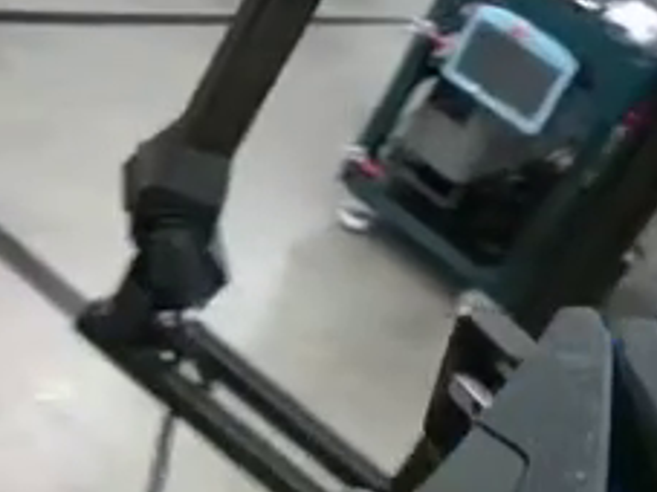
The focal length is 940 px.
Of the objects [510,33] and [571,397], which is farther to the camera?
[510,33]

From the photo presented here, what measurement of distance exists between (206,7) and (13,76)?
3.788 ft

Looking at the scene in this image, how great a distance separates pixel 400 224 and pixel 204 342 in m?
1.916

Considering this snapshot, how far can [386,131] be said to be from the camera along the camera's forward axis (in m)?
2.652

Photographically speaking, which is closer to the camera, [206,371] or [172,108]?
[206,371]

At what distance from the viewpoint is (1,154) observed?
7.538ft

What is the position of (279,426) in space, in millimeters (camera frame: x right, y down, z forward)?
(-33, 135, 732)

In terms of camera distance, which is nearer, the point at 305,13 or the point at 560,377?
the point at 560,377

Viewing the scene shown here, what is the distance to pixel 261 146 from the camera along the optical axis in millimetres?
2860

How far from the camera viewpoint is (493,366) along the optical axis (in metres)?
0.293

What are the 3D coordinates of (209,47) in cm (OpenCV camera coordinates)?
(-39.0, -68.1, 332.2)

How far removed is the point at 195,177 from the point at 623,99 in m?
1.802

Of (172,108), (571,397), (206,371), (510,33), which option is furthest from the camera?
(172,108)

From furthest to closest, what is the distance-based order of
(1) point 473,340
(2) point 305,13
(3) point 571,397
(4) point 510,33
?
(4) point 510,33, (2) point 305,13, (1) point 473,340, (3) point 571,397

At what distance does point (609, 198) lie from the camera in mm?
514

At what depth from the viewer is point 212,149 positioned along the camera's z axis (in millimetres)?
651

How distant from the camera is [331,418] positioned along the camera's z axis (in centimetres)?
198.9

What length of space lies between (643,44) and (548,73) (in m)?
0.244

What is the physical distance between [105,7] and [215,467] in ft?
6.422

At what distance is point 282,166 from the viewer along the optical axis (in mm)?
2809

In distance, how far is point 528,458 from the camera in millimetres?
69

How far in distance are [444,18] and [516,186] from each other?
0.629 m

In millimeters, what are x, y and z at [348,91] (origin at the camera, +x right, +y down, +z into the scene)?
(85, -576, 3518)
